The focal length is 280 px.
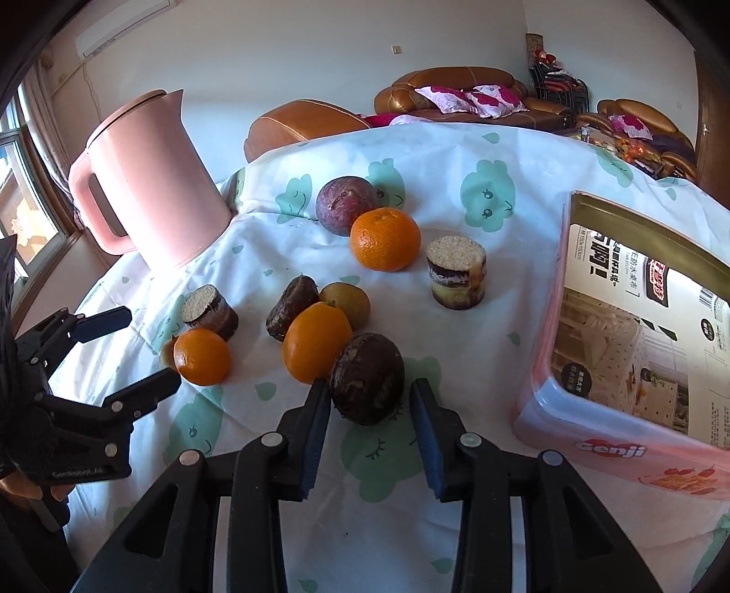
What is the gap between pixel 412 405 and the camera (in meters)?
0.110

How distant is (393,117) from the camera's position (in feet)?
3.634

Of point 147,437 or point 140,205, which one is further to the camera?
point 140,205

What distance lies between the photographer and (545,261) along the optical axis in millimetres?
162

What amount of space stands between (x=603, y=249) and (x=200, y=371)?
0.277m

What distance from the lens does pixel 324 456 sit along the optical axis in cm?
11.5

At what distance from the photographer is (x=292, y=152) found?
10.68 inches

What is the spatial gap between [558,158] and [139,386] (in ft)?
1.055

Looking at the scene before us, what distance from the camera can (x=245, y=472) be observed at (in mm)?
60

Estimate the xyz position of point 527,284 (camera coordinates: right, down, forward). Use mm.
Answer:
(97, -18, 151)

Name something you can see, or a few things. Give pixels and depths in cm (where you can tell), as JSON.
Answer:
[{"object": "orange", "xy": [316, 342], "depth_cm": 12.5}, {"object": "pink kettle", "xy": [144, 180], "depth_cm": 20.5}, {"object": "dark wrinkled passion fruit", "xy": [367, 377], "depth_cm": 10.5}, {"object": "open pink Genji box", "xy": [639, 319]}, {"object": "purple passion fruit", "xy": [346, 205], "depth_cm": 19.4}]

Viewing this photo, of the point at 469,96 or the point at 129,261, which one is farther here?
the point at 469,96

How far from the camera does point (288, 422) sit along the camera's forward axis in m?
0.088

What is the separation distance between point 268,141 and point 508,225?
4.583 feet

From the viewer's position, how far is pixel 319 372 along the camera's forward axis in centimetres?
12.7

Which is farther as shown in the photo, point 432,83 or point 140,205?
point 432,83

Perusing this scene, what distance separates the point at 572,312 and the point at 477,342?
0.066 meters

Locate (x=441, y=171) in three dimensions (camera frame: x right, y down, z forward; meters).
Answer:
(0.059, -0.116, 0.200)
